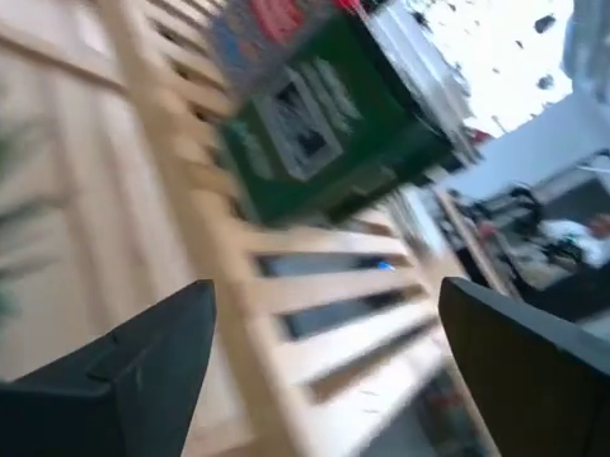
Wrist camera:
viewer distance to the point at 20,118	32.2 centimetres
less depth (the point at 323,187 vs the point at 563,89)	The point at 323,187
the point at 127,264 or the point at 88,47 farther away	The point at 88,47
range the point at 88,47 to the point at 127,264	27.0 centimetres
